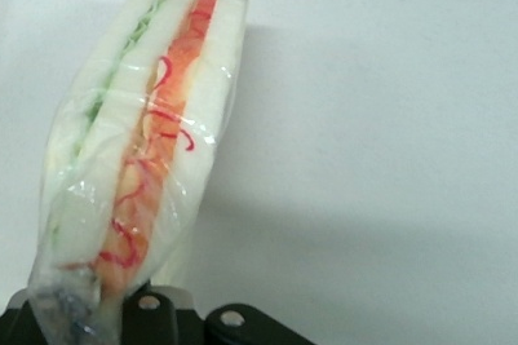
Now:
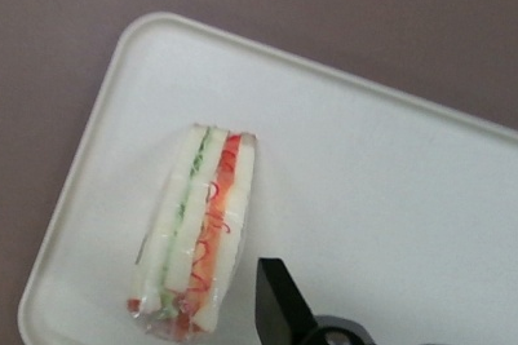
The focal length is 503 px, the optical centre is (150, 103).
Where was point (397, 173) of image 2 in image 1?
[417, 6]
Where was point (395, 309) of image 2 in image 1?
[433, 196]
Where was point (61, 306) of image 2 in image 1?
out of view
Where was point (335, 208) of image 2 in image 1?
[334, 69]
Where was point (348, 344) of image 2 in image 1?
on the gripper
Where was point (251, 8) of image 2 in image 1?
out of view
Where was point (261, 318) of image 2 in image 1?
on the gripper
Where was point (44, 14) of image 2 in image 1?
out of view
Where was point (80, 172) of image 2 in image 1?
out of view
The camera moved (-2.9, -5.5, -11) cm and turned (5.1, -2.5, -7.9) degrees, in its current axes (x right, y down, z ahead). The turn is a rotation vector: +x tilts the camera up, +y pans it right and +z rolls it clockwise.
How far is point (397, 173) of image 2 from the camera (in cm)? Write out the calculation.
Same point in image 1: (417, 6)
Lens distortion: small
Corrected for the turn = (417, 6) rotated by (-5.1, 2.5, 7.9) degrees = (451, 89)
Parallax in y = 89 - 173 = -84 px
Pixels from centre = 89 - 103 = -14 px
Depth = (focal length * move down - pixels from centre * move ahead) / parallax = (503 * (-5.5) - (-14) * (-11)) / (-84) = (-2766.5 - 154) / (-84) = -2920.5 / (-84) = 34.8 cm
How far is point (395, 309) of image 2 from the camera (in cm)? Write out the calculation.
Same point in image 1: (433, 196)
Lens distortion: small
Corrected for the turn = (433, 196) rotated by (-5.1, 2.5, 7.9) degrees = (450, 288)
Parallax in x = 450 - 395 = 55 px
Pixels from centre = 450 - 150 = 300 px
Depth = (focal length * move right - pixels from centre * move ahead) / parallax = (503 * (-2.9) - 300 * (-11)) / 55 = (-1458.7 - (-3300)) / 55 = 1841.3 / 55 = 33.5 cm
